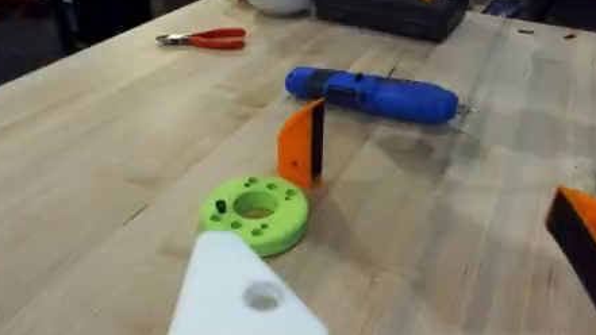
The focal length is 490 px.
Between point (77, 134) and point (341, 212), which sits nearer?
point (341, 212)

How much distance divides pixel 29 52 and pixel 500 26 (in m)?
2.947

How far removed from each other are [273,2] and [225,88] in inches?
10.72

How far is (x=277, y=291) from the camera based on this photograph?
0.462 ft

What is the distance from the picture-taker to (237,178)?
1.452 ft

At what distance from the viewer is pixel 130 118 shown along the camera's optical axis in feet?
1.881

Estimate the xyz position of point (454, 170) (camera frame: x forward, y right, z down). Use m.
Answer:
(0.489, 0.159, 0.003)

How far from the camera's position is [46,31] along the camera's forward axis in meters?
3.309

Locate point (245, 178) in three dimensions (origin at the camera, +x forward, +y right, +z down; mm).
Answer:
(442, -47, 10)

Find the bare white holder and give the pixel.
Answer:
[250, 311]

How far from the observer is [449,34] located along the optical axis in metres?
0.810

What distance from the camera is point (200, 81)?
0.653m

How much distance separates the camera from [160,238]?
0.411m

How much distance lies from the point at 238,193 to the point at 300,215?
0.196 feet

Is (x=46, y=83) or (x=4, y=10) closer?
(x=46, y=83)

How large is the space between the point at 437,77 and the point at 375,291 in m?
0.400

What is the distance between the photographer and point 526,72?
2.269ft

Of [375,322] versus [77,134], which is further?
[77,134]
